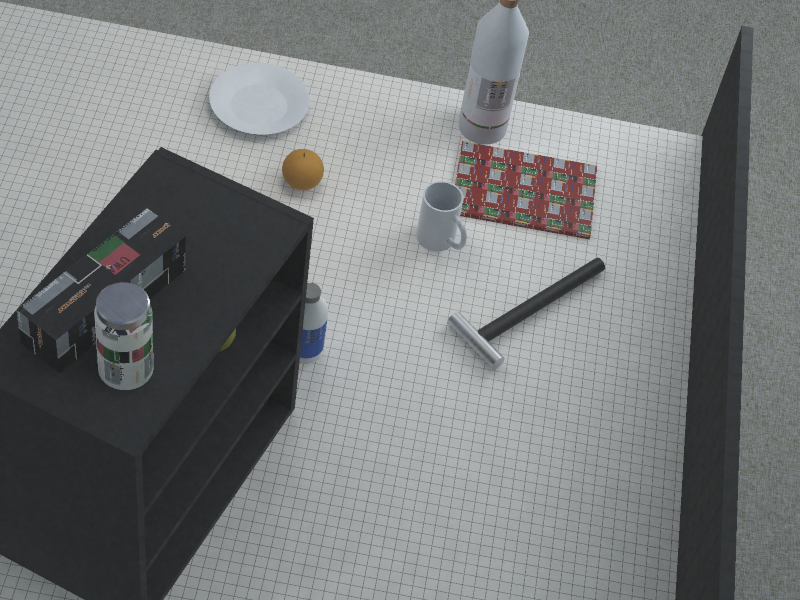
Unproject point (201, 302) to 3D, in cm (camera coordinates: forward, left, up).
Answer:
(201.8, 24.8, -0.3)

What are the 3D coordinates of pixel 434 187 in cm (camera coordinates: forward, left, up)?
(266.3, -5.7, 18.6)

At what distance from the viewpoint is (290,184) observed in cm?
272.2

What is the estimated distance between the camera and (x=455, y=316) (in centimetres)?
258.5

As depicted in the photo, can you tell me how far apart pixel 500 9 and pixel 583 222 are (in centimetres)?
39.0

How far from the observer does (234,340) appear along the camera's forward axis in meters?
2.167

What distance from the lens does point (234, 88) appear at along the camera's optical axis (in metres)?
2.869

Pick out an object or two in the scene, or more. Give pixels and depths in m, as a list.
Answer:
- box (77, 290): 1.923 m
- plate (259, 98): 2.865 m

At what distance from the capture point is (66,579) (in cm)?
222.4

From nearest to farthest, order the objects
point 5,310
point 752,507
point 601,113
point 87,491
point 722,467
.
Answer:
point 87,491 → point 722,467 → point 5,310 → point 752,507 → point 601,113

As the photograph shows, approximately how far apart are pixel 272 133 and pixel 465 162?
0.339 metres

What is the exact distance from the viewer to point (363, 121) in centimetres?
286.4

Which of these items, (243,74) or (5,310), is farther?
(243,74)

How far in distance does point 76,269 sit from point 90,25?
1.111 meters

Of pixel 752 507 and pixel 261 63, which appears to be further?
pixel 752 507

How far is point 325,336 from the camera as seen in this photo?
2.566 meters

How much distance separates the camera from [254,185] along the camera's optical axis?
108.04 inches

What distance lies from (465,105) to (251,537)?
903 mm
